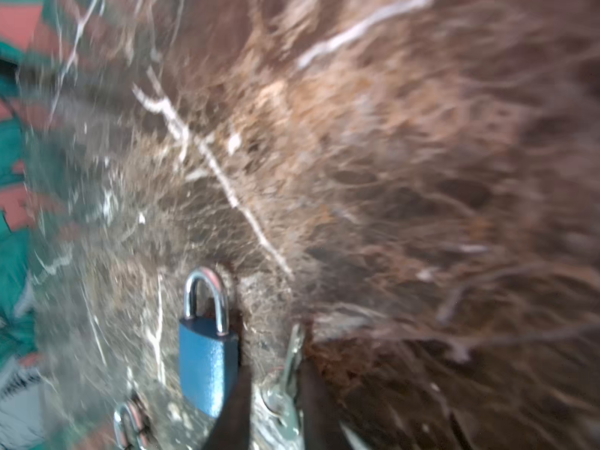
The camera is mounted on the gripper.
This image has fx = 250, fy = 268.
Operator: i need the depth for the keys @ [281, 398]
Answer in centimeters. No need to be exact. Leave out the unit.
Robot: 10
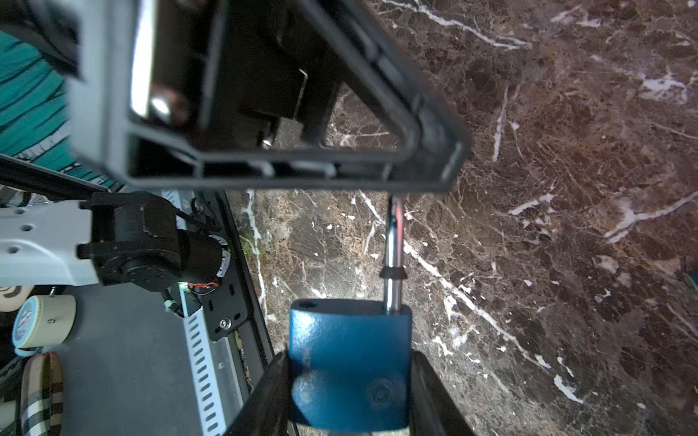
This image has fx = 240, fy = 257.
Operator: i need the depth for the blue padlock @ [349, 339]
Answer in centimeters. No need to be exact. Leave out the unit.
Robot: 8
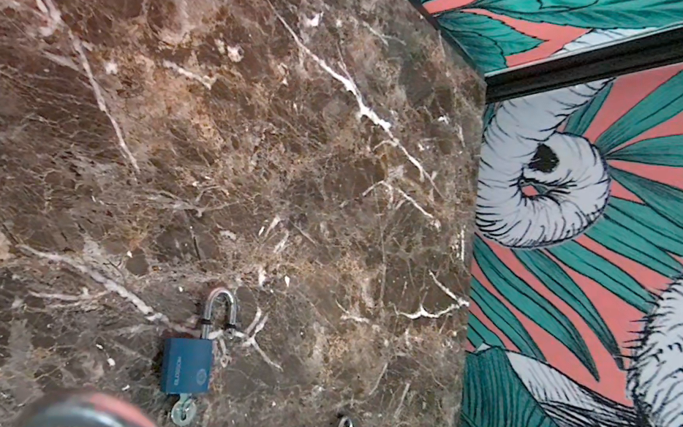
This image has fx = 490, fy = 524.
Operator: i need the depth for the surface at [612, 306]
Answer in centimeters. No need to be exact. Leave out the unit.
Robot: 68
